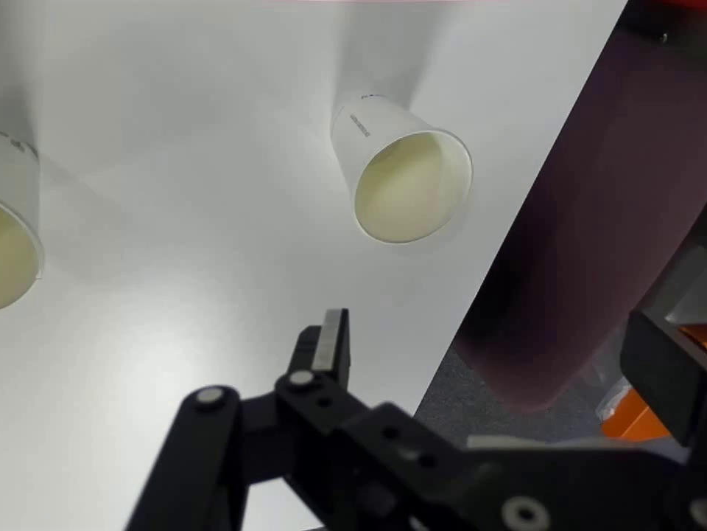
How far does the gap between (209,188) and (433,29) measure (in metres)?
0.186

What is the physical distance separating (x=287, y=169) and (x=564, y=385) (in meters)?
0.516

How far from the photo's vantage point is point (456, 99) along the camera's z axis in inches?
14.60

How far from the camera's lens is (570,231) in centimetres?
61.6

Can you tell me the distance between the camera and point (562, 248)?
0.632 m

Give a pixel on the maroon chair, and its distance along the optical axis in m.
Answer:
(605,185), 0.564 m

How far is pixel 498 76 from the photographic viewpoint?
14.55 inches

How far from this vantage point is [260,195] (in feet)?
1.222

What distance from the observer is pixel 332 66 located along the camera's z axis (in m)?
0.329

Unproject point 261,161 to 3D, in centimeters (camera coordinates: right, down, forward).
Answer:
(-6.3, -7.2, 35.6)

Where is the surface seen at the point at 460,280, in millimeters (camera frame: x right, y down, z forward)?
(108, 15, 498)

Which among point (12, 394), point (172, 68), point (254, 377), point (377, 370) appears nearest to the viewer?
point (172, 68)

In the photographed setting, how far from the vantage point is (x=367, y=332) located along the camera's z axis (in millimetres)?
503

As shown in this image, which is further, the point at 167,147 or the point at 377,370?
the point at 377,370

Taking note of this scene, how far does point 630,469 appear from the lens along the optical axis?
0.081 metres

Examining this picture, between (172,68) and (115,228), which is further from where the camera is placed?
(115,228)

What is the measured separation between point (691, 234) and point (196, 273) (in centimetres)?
85.4

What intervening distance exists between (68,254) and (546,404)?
0.625 metres
